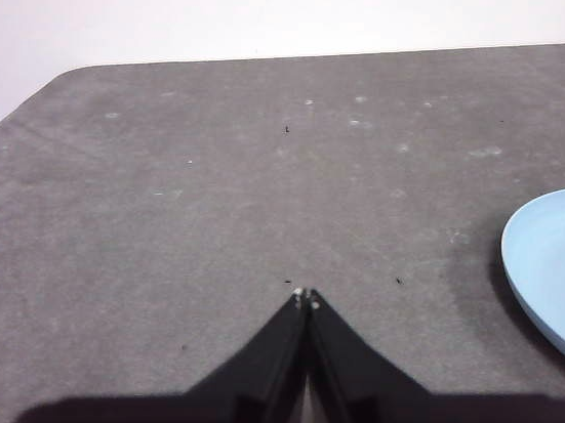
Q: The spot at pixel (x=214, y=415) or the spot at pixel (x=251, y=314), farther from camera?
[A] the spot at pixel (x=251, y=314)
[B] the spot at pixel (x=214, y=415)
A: [A]
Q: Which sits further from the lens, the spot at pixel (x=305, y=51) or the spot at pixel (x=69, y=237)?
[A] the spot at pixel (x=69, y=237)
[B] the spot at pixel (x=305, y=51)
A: [B]
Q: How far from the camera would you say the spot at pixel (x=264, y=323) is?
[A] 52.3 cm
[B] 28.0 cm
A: [B]
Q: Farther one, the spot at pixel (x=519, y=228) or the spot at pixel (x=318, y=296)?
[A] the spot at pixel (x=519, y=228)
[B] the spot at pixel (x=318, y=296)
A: [A]
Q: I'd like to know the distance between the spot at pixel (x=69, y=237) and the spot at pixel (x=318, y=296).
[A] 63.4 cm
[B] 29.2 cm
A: [B]
